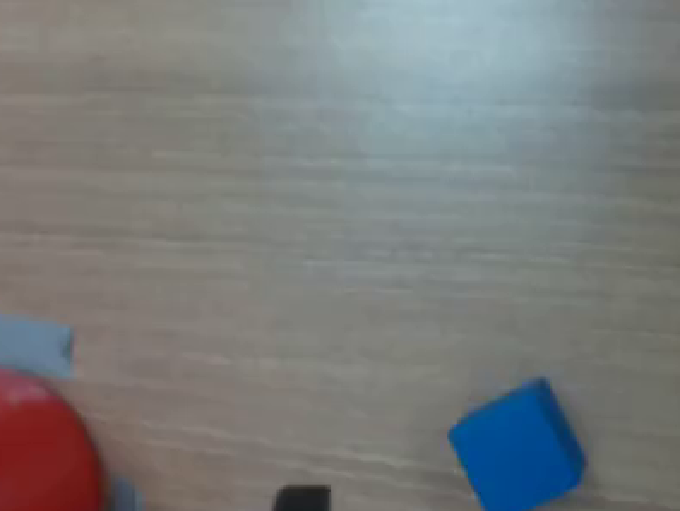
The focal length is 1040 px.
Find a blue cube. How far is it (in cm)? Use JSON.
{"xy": [518, 448], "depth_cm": 26.5}
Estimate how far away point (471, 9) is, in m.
0.299
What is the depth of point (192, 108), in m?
0.321
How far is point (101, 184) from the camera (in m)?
0.328
